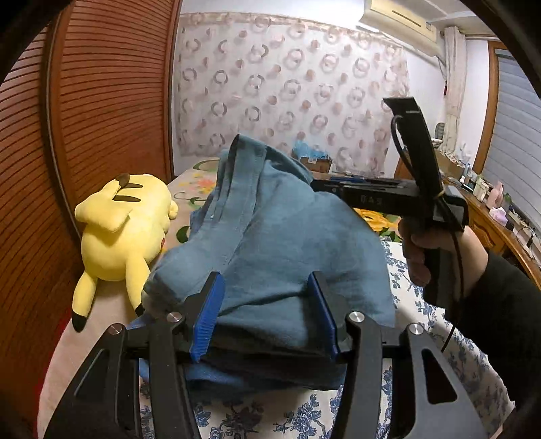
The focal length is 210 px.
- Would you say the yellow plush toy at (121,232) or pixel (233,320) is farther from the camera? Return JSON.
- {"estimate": "yellow plush toy at (121,232)"}
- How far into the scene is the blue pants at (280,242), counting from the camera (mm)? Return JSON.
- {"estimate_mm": 128}
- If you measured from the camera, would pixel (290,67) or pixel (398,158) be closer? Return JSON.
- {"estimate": "pixel (290,67)"}
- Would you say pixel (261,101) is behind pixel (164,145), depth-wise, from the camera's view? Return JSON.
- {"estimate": true}
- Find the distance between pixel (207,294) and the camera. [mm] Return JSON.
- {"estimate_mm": 88}
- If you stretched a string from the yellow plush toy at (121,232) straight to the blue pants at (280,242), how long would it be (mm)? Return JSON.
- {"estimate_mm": 403}
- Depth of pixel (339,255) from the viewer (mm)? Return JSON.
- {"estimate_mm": 124}
